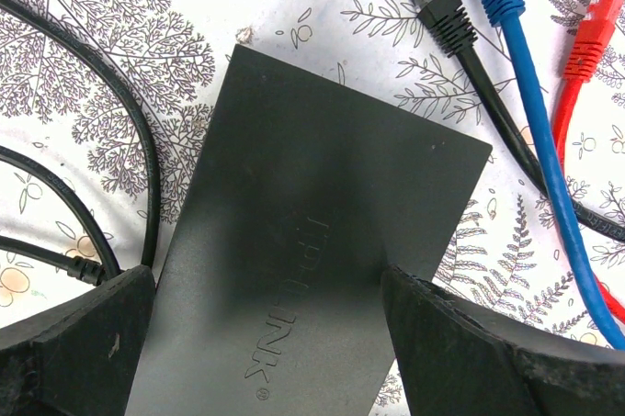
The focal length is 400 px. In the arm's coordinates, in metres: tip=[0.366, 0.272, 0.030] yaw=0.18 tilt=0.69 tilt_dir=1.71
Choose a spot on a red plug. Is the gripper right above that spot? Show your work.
Red plug: at (596, 25)
Going straight down, the gripper lands at: (267, 273)
Offset right in the image ≈ 0.126 m
Offset up in the image ≈ 0.092 m
Image right, in the arm's axes = (cos(yaw), sin(yaw)) = (cos(0.18), sin(0.18)) = (0.984, 0.179)
Image up, in the arm's axes = (-sin(yaw), cos(yaw)) = (-0.179, 0.984)
Move = offset right × image right + offset up × image up = 0.126 × (0.984, 0.179) + 0.092 × (-0.179, 0.984) = (0.108, 0.113) m
Target = tip + move = (0.366, 0.272) + (0.108, 0.113) = (0.474, 0.385) m
Length of the move = √(0.108² + 0.113²) = 0.156 m
Lined up (within 0.02 m)? 0.156 ≥ 0.02, so no
